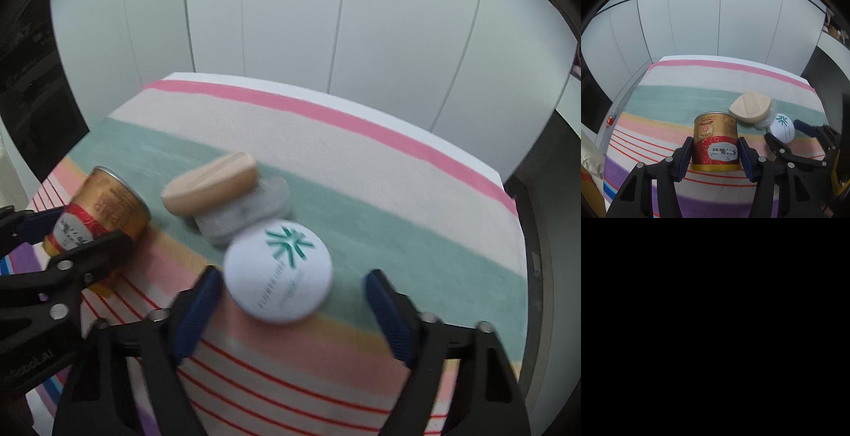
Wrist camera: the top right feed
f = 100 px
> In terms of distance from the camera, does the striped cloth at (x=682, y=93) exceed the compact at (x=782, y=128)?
Yes
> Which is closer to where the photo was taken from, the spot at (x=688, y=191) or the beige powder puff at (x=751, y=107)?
The spot at (x=688, y=191)
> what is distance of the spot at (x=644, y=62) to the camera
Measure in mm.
About 948 millimetres
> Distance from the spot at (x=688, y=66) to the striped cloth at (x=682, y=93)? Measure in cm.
About 10.4 centimetres
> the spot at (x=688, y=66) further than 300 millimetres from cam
No
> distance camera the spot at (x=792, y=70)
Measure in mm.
About 770 millimetres
